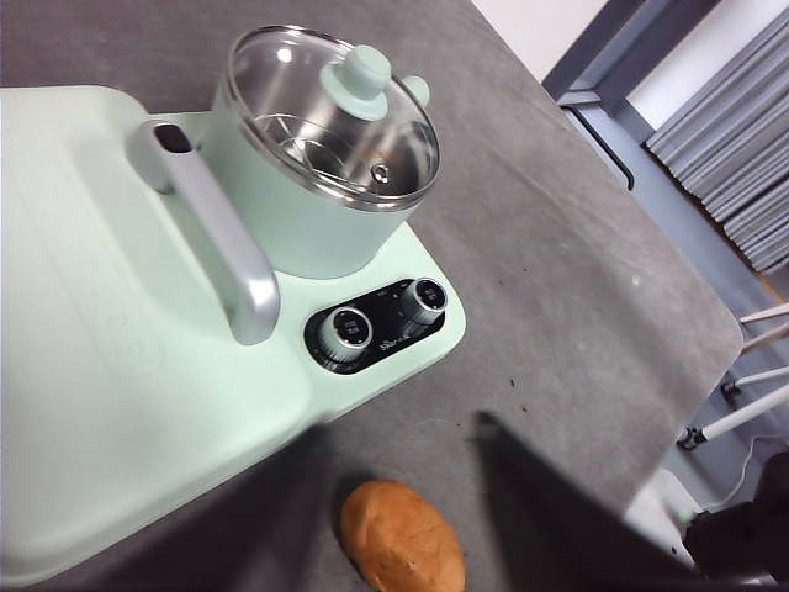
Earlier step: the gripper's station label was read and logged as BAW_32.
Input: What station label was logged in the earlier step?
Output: The station label was logged as BAW_32.
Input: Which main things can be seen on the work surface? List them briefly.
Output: Lidded pot, mint-green appliance, orange-brown lumpy object
Input: teleop check: sideways distance from claw to the potato near (403, 538) in centimeters?
Output: left by 0.1
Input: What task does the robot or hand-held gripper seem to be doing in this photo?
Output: Picking up or placing an orange-brown object
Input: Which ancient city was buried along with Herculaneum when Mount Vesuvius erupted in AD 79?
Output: Pompeii was buried in that eruption.
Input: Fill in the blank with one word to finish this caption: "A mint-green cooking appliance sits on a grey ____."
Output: Table
